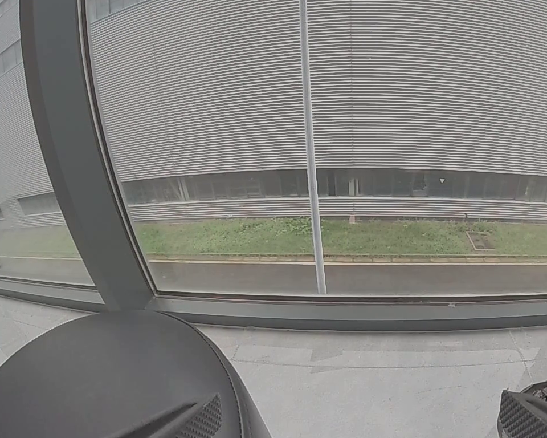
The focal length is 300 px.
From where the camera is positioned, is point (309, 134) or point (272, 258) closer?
point (309, 134)

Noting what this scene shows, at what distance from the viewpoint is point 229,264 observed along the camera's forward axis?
88.6 centimetres

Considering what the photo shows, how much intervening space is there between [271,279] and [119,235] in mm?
479

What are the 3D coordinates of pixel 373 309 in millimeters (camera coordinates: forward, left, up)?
(773, -276, -256)

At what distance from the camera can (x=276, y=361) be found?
0.725 m

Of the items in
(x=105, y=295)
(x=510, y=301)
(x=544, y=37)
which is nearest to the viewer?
(x=544, y=37)

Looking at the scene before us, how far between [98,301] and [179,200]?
542 mm

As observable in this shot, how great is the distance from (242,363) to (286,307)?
0.672 feet

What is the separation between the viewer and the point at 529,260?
608 millimetres

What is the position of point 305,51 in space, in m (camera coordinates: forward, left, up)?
(0.594, -0.053, 0.358)

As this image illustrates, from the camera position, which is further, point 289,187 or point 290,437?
point 289,187

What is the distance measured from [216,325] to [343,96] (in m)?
0.727

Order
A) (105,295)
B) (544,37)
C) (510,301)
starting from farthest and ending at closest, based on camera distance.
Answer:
(105,295)
(510,301)
(544,37)

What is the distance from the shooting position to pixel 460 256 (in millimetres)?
671

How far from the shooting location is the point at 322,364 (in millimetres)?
686

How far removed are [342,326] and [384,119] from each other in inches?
21.66

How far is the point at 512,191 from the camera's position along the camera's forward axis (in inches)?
22.15

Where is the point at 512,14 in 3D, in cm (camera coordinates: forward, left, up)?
(41.9, -45.8, 45.7)

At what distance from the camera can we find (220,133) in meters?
0.725

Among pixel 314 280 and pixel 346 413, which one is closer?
pixel 346 413

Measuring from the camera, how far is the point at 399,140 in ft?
1.995

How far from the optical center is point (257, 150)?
717 mm

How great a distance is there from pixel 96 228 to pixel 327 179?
64.4cm
